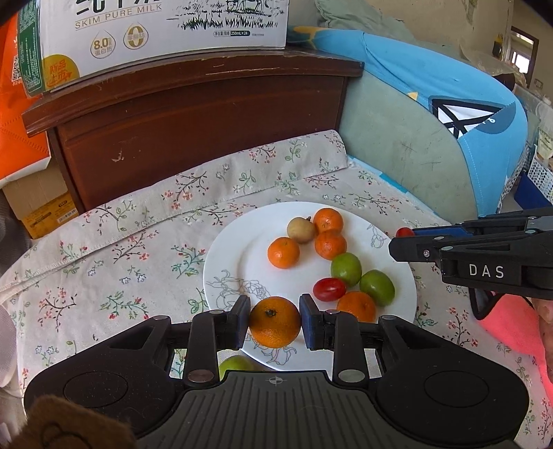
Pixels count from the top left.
i need the depth for the wooden cabinet seen at column 207, row 114
a: 28.6 cm
b: 83.8 cm
c: 48.9 cm
a: 28.6 cm
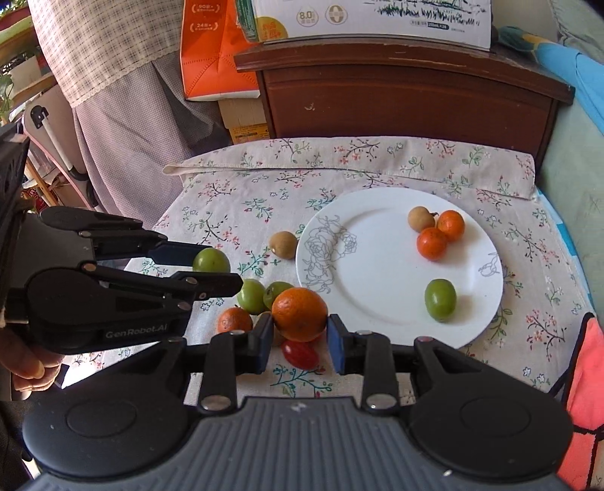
i need the depth for the orange seen at column 299, row 314
a: 19.7 cm
b: 13.9 cm
b: 13.9 cm
